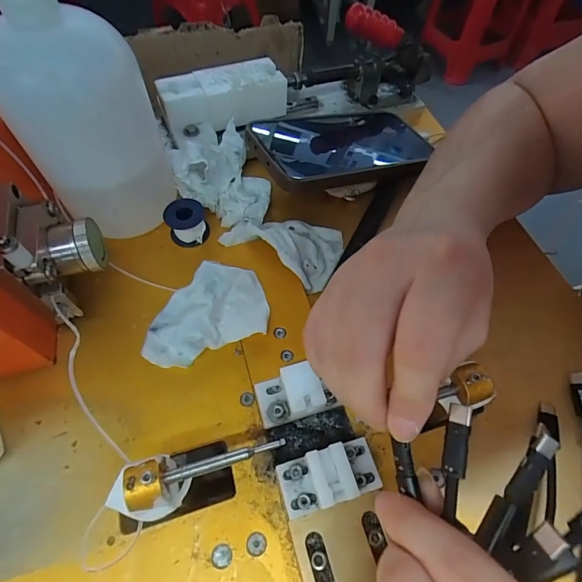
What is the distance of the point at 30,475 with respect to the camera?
0.201 m

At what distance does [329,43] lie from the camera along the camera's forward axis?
5.359 feet

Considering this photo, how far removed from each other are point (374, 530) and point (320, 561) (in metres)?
0.030

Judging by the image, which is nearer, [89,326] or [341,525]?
[341,525]

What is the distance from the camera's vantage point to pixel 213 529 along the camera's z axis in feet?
0.624

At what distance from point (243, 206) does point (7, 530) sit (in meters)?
0.241

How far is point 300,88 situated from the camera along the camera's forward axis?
13.20 inches

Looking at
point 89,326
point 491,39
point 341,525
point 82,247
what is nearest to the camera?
point 341,525

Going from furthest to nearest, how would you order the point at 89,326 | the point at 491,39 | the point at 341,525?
the point at 491,39, the point at 89,326, the point at 341,525

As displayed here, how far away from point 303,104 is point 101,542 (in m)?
0.364

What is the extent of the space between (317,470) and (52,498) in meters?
0.143

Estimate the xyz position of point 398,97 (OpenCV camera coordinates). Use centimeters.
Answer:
(10.9, -19.5, 37.0)

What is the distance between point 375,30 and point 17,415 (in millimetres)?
402

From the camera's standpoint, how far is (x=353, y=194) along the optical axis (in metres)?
0.299

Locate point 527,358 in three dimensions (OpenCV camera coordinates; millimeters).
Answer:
(154, 44, 239)

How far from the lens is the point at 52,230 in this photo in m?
0.227

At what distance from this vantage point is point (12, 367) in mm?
226

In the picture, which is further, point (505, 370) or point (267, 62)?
point (267, 62)

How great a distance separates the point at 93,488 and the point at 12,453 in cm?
5.2

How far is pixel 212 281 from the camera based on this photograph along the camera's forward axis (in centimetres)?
23.6

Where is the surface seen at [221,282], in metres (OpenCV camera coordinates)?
(-0.045, -0.005, 0.239)

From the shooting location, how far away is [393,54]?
35.4 cm

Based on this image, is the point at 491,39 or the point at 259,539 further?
the point at 491,39
